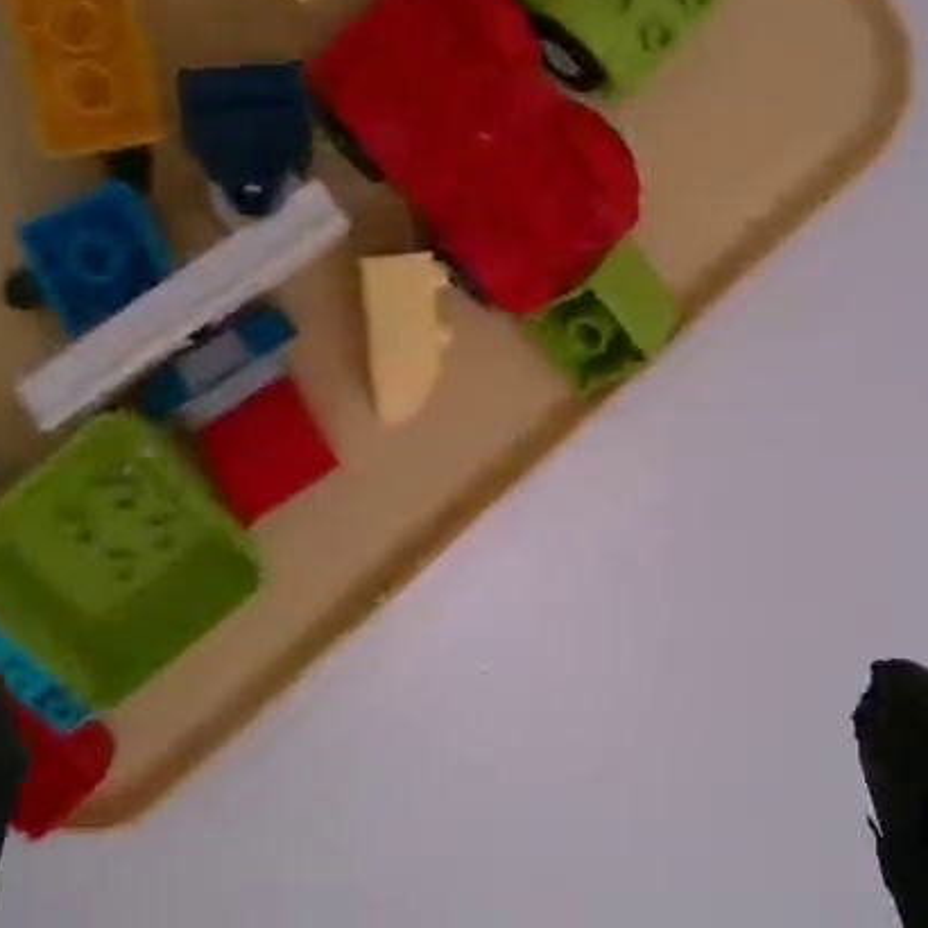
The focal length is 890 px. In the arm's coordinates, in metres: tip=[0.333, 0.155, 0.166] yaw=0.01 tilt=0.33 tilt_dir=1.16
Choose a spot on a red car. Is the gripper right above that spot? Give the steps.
Red car: pixel (478, 123)
Going straight down, the gripper lands at: (358, 409)
Gap right in the image ~ 0.034 m
Gap up in the image ~ 0.085 m
Image right, in the arm's axes = (cos(yaw), sin(yaw)) = (cos(0.01), sin(0.01)) = (1.000, 0.010)
Image up, in the arm's axes = (-sin(yaw), cos(yaw)) = (-0.010, 1.000)
Move = gap right * image right + gap up * image up = 0.034 * (1.000, 0.010) + 0.085 * (-0.010, 1.000) = (0.033, 0.085) m
Goal = tip + move = (0.333, 0.155) + (0.033, 0.085) = (0.366, 0.240) m
Distance to move = sqrt(0.033**2 + 0.085**2) = 0.091 m
Lined up (within 0.02 m)? 0.091 >= 0.02, so no
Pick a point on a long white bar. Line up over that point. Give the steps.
Long white bar: pixel (184, 306)
Going straight down, the gripper lands at: (358, 409)
Gap right in the image ~ -0.047 m
Gap up in the image ~ 0.035 m
Image right, in the arm's axes = (cos(yaw), sin(yaw)) = (cos(0.01), sin(0.01)) = (1.000, 0.010)
Image up, in the arm's axes = (-sin(yaw), cos(yaw)) = (-0.010, 1.000)
Move = gap right * image right + gap up * image up = -0.047 * (1.000, 0.010) + 0.035 * (-0.010, 1.000) = (-0.047, 0.035) m
Goal = tip + move = (0.333, 0.155) + (-0.047, 0.035) = (0.286, 0.190) m
Distance to move = sqrt((-0.047)**2 + 0.035**2) = 0.059 m
Lined up before moving (within 0.02 m)? 0.059 >= 0.02, so no
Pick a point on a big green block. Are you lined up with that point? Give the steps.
Big green block: pixel (107, 555)
Going straight down, the gripper lands at: (358, 409)
Gap right in the image ~ -0.071 m
Gap up in the image ~ -0.033 m
Image right, in the arm's axes = (cos(yaw), sin(yaw)) = (cos(0.01), sin(0.01)) = (1.000, 0.010)
Image up, in the arm's axes = (-sin(yaw), cos(yaw)) = (-0.010, 1.000)
Move = gap right * image right + gap up * image up = -0.071 * (1.000, 0.010) + (-0.033) * (-0.010, 1.000) = (-0.071, -0.034) m
Goal = tip + move = (0.333, 0.155) + (-0.071, -0.034) = (0.262, 0.121) m
Distance to move = sqrt((-0.071)**2 + (-0.034)**2) = 0.079 m
Lined up (within 0.02 m)? 0.079 >= 0.02, so no
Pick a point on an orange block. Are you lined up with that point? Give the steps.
Orange block: pixel (71, 26)
Going straight down, the gripper lands at: (358, 409)
Gap right in the image ~ -0.074 m
Gap up in the image ~ 0.109 m
Image right, in the arm's axes = (cos(yaw), sin(yaw)) = (cos(0.01), sin(0.01)) = (1.000, 0.010)
Image up, in the arm's axes = (-sin(yaw), cos(yaw)) = (-0.010, 1.000)
Move = gap right * image right + gap up * image up = -0.074 * (1.000, 0.010) + 0.109 * (-0.010, 1.000) = (-0.075, 0.108) m
Goal = tip + move = (0.333, 0.155) + (-0.075, 0.108) = (0.258, 0.263) m
Distance to move = sqrt((-0.075)**2 + 0.108**2) = 0.131 m
Lined up (within 0.02 m)? 0.131 >= 0.02, so no
